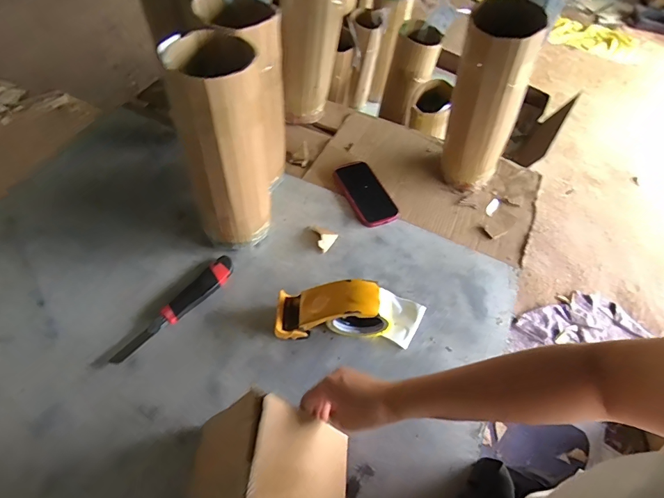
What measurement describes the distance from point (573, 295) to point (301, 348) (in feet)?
4.47

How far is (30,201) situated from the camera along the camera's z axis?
0.74 meters

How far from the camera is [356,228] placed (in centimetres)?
72.1

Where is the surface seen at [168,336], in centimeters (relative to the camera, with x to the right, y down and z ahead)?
(-24.6, 13.2, 58.3)

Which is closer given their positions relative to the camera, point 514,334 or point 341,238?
point 341,238

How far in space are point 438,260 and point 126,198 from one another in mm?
609

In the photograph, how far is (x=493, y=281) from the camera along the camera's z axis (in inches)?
26.18

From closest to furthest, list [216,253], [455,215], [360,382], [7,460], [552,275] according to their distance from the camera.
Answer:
1. [360,382]
2. [7,460]
3. [216,253]
4. [455,215]
5. [552,275]

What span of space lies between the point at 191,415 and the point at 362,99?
3.975ft

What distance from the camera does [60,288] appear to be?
2.059ft

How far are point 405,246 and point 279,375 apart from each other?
313 millimetres

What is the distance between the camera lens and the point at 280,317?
0.58m

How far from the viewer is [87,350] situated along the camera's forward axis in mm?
573

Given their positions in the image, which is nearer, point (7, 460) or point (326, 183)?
point (7, 460)

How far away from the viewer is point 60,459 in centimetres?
49.4

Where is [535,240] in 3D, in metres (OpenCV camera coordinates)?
(0.867, -0.037, 1.645)

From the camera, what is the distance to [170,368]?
55.9cm

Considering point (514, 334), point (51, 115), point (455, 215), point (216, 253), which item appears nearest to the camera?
point (216, 253)

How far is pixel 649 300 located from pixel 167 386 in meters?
1.68

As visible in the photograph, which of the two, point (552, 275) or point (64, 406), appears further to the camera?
point (552, 275)

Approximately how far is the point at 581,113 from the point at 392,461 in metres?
2.26

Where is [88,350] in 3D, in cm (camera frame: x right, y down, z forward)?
(-36.2, 15.0, 57.3)

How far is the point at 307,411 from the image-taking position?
17.11 inches
